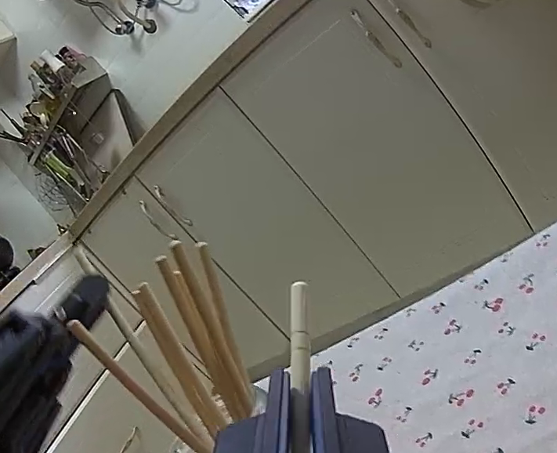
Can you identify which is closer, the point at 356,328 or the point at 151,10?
the point at 356,328

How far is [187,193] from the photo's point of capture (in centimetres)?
122.5

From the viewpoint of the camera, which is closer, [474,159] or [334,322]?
[474,159]

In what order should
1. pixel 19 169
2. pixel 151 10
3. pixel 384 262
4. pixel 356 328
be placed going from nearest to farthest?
pixel 384 262, pixel 356 328, pixel 151 10, pixel 19 169

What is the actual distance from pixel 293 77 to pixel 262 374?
3.114 ft

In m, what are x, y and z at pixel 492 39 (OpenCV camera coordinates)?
(0.388, -0.353, 0.783)

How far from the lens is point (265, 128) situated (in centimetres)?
106.1

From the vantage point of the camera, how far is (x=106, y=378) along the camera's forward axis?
130.8 cm

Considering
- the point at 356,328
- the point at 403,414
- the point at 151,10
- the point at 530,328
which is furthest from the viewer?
the point at 151,10

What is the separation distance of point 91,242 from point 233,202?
55.6 centimetres

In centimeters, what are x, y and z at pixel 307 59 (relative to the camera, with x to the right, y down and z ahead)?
(5.6, -34.3, 94.6)

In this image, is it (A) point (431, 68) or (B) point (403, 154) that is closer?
(A) point (431, 68)

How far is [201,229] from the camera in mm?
1271

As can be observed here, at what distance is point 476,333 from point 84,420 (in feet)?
3.950

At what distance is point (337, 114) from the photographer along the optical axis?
3.232 feet

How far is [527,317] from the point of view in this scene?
28.3 centimetres

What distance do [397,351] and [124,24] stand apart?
164.9 centimetres

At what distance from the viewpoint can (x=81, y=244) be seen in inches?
58.04

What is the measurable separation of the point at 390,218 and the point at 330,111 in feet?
0.909

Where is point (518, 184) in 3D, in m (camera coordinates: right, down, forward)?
(0.498, -0.095, 0.919)

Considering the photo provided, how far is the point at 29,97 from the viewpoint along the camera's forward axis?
190.4cm

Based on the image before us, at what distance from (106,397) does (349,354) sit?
109.6cm

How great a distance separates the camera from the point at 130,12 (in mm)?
1582
